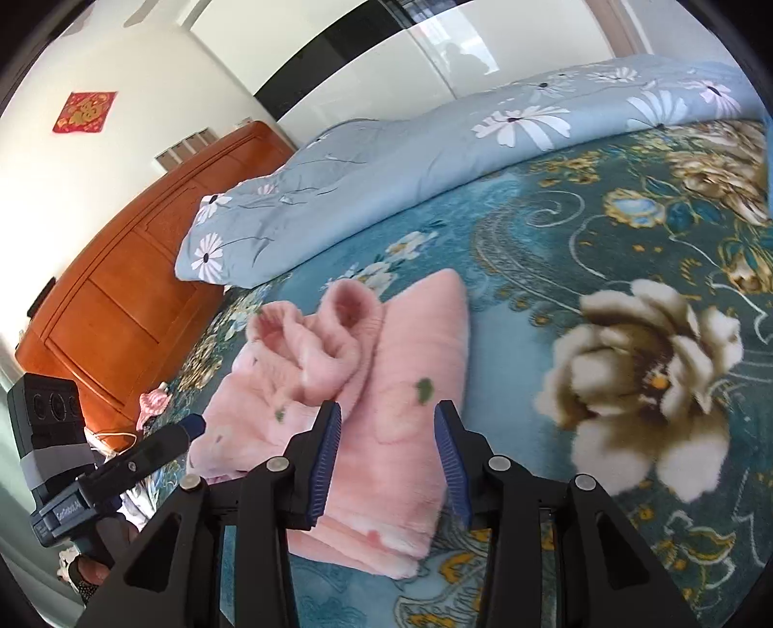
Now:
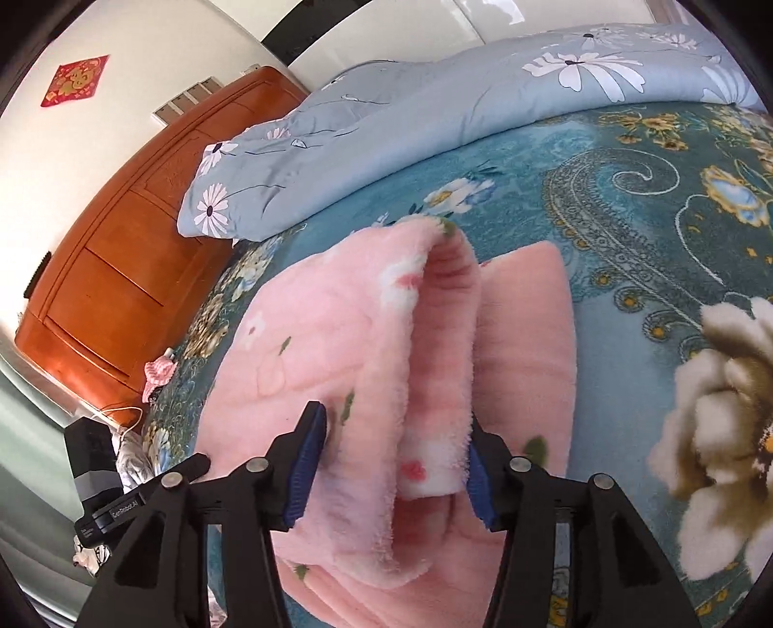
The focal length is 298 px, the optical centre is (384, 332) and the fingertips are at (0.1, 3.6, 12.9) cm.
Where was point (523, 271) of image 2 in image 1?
[434, 289]
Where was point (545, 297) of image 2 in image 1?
[445, 303]
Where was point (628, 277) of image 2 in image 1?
[523, 287]
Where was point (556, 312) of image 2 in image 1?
[452, 311]
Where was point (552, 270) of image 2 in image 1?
[451, 286]
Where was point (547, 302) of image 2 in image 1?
[446, 306]
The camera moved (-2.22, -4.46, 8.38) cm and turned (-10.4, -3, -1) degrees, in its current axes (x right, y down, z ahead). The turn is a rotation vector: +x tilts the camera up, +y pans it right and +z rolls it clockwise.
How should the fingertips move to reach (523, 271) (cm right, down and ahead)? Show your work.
Same point in image 1: (434, 289)
Lens distortion: too large to triangulate
Depth ≈ 14.7 cm
Right of the camera ≈ 7.6 cm
Down from the camera ≈ -3.3 cm
Offset = (right, down, depth) - fingertips = (7.6, -3.3, 14.7) - (0.1, 3.6, 12.9) = (7.5, -6.9, 1.8) cm
Would closing now pinch that exact spot? no
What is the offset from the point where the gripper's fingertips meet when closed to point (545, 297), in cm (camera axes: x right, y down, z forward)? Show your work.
Same point in image 1: (445, 303)
Lens distortion: too large to triangulate
Depth ≈ 13.5 cm
Right of the camera ≈ 8.2 cm
Down from the camera ≈ -1.8 cm
Offset = (right, down, depth) - fingertips = (8.2, -1.8, 13.5) - (0.1, 3.6, 12.9) = (8.1, -5.4, 0.6) cm
Would closing now pinch that exact spot? no
